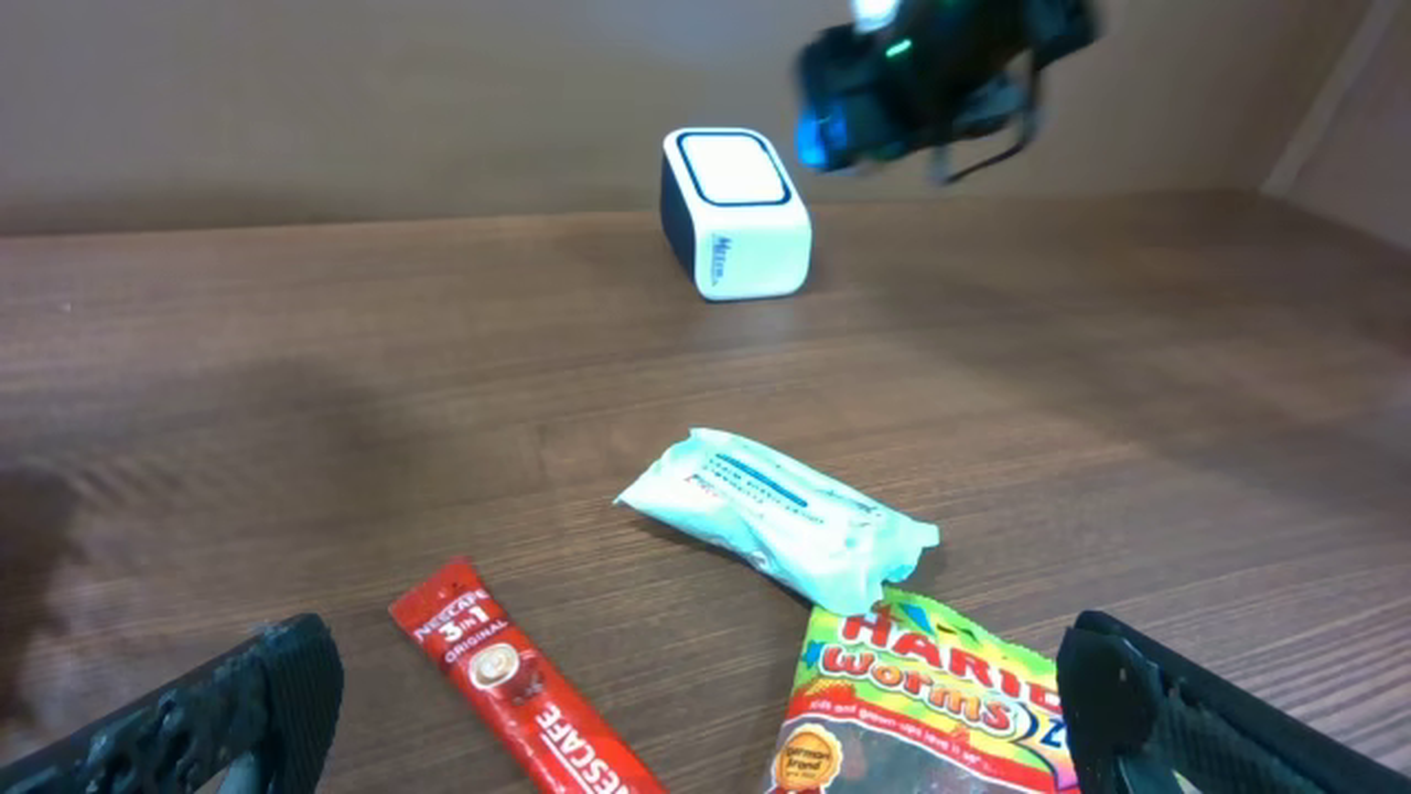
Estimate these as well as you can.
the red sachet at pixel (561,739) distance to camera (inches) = 9
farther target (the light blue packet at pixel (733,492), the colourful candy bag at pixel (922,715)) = light blue packet
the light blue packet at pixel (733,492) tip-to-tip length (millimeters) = 120
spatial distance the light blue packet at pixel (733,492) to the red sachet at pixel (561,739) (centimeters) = 13
